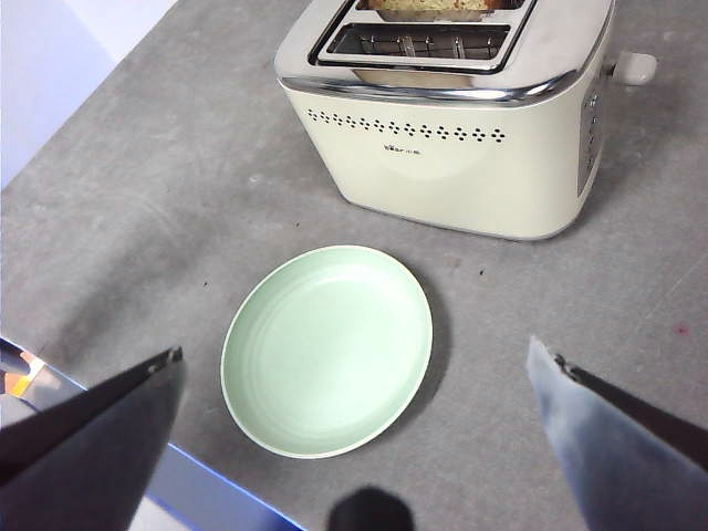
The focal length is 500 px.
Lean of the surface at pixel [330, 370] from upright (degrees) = 89
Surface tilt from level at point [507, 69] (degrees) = 3
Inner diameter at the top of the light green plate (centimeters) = 18.8
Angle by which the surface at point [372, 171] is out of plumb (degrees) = 1
